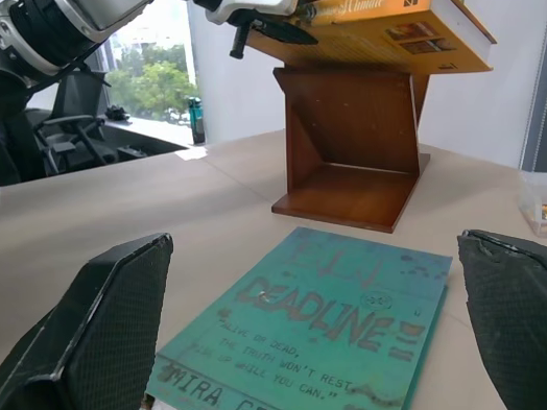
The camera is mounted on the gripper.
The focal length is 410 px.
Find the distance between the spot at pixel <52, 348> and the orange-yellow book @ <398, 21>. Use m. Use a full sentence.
The actual distance between the spot at pixel <52, 348> and the orange-yellow book @ <398, 21> is close to 0.346 metres.
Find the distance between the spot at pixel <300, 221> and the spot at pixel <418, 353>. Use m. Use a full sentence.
The actual distance between the spot at pixel <300, 221> and the spot at pixel <418, 353> is close to 0.266 metres.
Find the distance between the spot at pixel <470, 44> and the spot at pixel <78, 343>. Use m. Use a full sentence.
The actual distance between the spot at pixel <470, 44> and the spot at pixel <78, 343> is close to 0.397 metres.
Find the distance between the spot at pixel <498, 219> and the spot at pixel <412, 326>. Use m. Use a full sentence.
The actual distance between the spot at pixel <498, 219> and the spot at pixel <412, 326> is close to 0.279 metres.
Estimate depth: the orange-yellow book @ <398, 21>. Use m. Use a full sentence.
The orange-yellow book @ <398, 21> is at a depth of 0.331 metres.
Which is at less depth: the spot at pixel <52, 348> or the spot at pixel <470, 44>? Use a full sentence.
In this photo, of the spot at pixel <52, 348> and the spot at pixel <470, 44>, the one closer to the camera is the spot at pixel <52, 348>.
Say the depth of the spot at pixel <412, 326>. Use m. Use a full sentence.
Looking through the camera, the spot at pixel <412, 326> is about 0.293 metres away.
